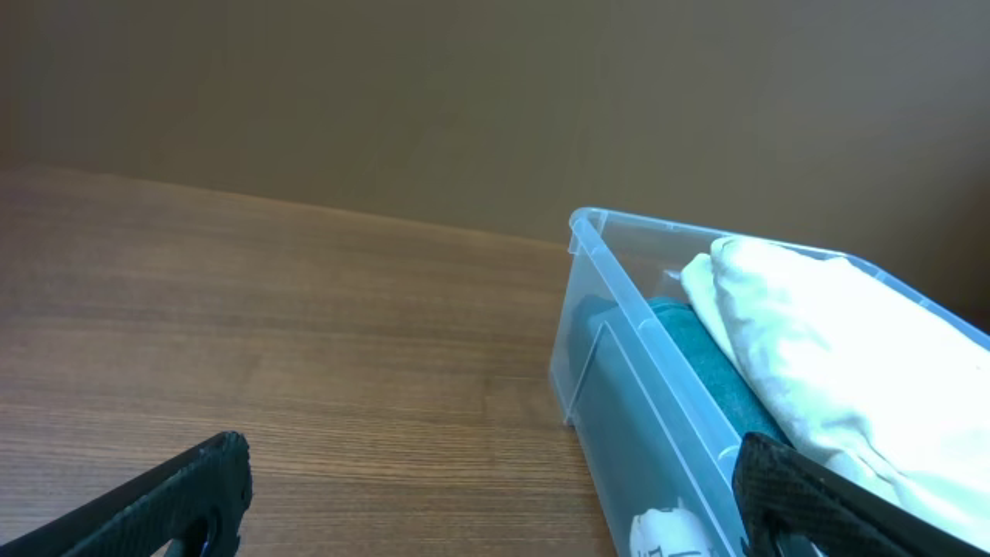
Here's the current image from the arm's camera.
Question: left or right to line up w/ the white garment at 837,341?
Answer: Right

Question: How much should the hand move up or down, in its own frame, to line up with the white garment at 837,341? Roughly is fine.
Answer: Down by 7 centimeters

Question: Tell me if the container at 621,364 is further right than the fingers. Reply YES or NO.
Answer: YES

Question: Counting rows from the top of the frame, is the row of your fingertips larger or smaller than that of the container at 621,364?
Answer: Larger

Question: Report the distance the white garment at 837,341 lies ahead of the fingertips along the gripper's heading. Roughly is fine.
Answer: 14 centimeters

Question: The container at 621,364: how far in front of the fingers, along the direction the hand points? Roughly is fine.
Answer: 17 centimeters

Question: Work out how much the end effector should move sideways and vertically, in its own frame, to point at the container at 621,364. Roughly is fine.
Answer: Right by 7 centimeters / down by 10 centimeters

